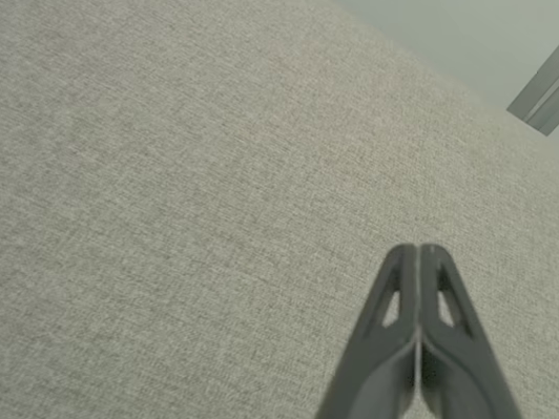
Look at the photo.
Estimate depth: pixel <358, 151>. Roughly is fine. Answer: 0.28 metres
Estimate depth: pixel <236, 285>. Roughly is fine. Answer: 0.20 metres
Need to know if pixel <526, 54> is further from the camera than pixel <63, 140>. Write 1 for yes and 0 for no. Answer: 1
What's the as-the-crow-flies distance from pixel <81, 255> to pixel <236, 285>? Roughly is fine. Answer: 0.05 metres
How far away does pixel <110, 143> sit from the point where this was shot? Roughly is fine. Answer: 0.23 metres
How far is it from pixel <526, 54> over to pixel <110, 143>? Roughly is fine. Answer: 0.61 metres
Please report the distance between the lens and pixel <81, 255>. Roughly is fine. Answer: 0.19 metres
